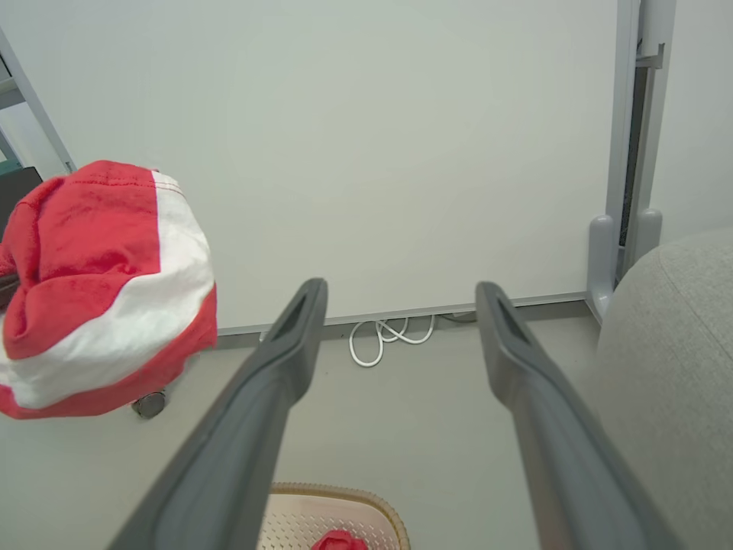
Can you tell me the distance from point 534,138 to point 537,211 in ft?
0.430

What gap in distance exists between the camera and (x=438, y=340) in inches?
32.20

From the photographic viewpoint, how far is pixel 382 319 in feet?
3.017

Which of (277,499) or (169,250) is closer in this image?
(169,250)

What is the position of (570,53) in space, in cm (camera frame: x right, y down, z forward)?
(29.8, -32.6, 50.8)

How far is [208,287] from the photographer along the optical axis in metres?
0.222

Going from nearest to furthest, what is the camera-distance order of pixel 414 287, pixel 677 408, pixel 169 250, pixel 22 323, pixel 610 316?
1. pixel 22 323
2. pixel 169 250
3. pixel 677 408
4. pixel 610 316
5. pixel 414 287

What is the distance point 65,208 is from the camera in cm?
21.3

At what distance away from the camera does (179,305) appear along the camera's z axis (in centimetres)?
20.5

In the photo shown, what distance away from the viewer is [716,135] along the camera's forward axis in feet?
1.704

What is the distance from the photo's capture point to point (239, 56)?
0.600 meters

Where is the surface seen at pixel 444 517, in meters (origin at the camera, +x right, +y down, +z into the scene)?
(0.109, 0.341, 0.511)

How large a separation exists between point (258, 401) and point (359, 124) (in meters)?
0.614

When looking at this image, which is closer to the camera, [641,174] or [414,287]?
[641,174]

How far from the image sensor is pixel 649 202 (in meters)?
0.600

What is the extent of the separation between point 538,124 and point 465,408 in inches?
19.58

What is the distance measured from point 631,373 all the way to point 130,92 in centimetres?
84.3

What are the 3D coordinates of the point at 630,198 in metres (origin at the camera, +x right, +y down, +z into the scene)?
(0.464, -0.136, 0.607)

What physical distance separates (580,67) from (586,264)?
35.1 centimetres

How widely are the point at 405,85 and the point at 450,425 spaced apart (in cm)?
56.6

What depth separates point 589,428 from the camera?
60mm

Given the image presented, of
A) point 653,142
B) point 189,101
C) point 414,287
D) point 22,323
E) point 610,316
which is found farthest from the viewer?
point 414,287

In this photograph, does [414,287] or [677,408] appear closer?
[677,408]
